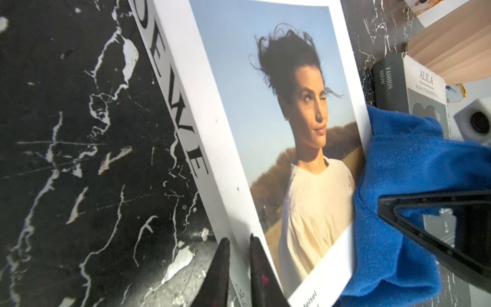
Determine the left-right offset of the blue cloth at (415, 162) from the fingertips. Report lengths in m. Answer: The lateral move that lines the hand up with the blue cloth at (415, 162) is 0.150 metres to the right.
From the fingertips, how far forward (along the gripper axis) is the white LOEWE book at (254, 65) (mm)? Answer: Along the tool axis, the white LOEWE book at (254, 65) sits beyond the tool tip by 69 millimetres.
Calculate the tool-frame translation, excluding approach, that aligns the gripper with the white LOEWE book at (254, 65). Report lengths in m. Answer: The alignment correction needed for the white LOEWE book at (254, 65) in the tool frame is 0.009 metres to the right and 0.083 metres up.
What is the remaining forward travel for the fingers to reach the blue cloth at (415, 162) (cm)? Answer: Ignoring sideways offset, the blue cloth at (415, 162) is ahead of the fingertips along the gripper's axis by 6.5 centimetres.
